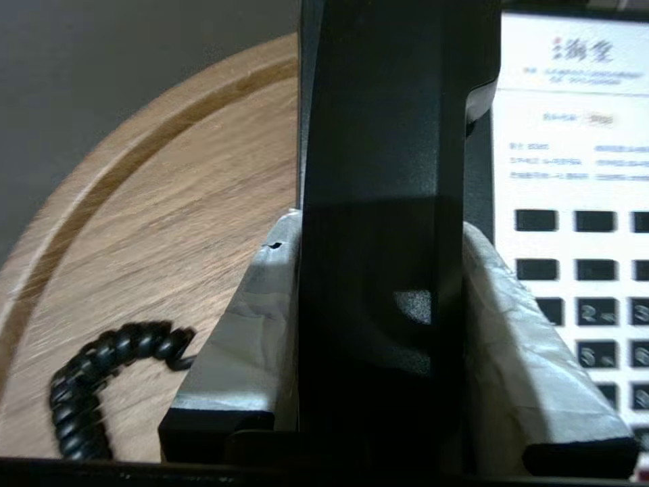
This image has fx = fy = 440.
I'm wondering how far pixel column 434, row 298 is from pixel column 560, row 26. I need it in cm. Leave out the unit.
14.4
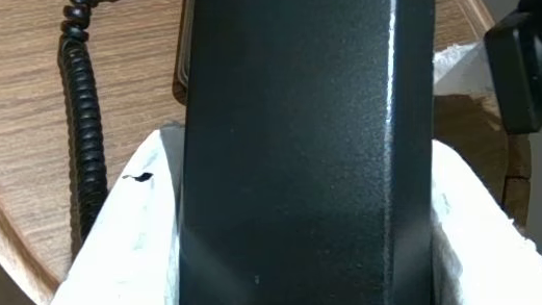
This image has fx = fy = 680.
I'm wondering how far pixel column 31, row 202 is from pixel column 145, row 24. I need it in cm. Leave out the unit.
13.5
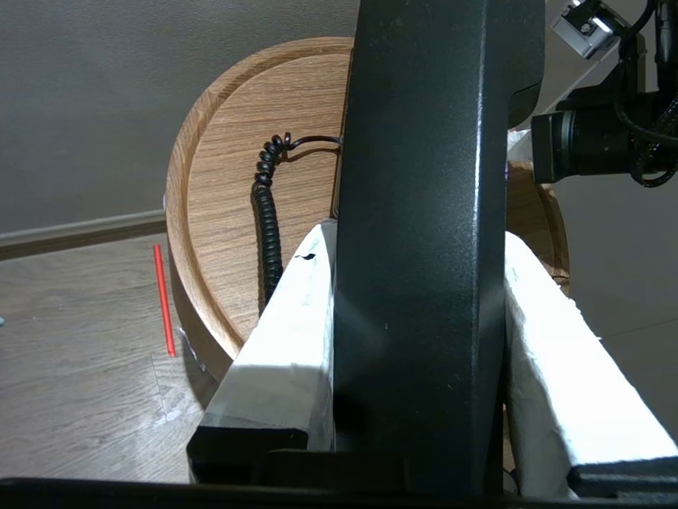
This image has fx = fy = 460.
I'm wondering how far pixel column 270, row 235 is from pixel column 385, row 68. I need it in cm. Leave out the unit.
28.4
